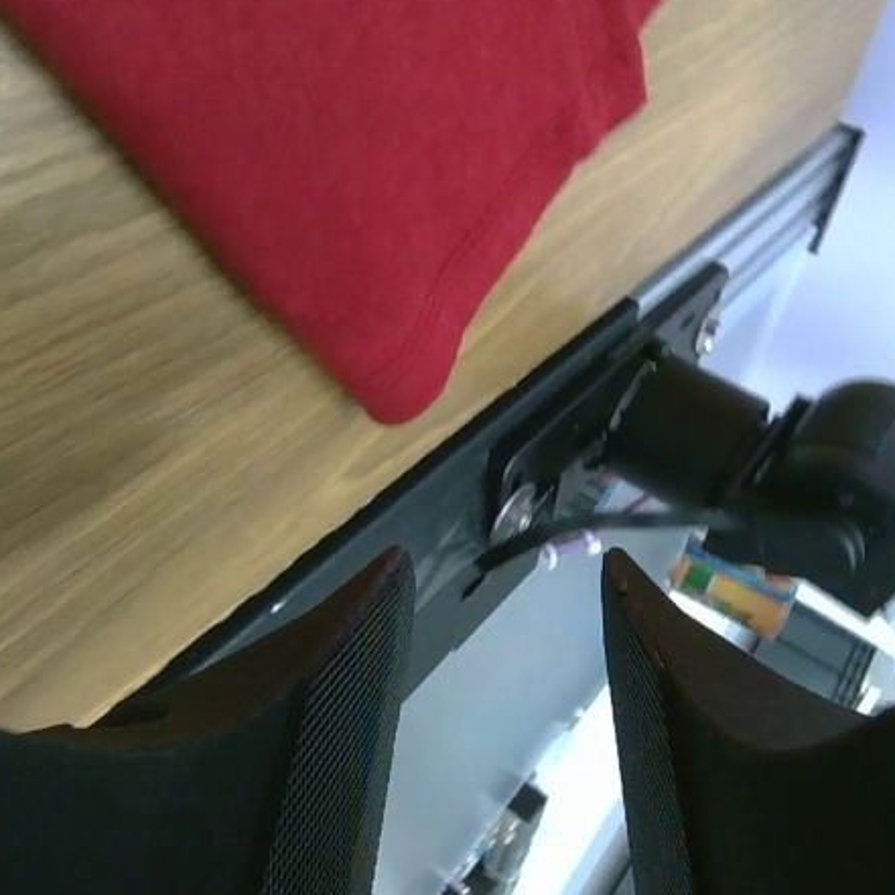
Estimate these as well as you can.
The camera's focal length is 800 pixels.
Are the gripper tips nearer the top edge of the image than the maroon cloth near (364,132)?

No.

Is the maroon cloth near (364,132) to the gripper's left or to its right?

Left.

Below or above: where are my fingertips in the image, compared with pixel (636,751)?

Above.

